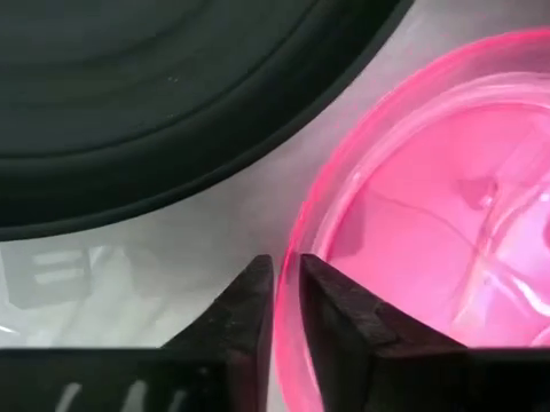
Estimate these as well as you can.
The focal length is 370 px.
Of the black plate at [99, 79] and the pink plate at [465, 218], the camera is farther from the pink plate.
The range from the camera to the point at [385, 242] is 117 millimetres.
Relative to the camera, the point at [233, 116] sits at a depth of 92 millimetres.
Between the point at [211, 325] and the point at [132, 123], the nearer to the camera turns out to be the point at [211, 325].
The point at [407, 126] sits 112 millimetres from the camera.
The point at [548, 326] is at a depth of 147 millimetres.
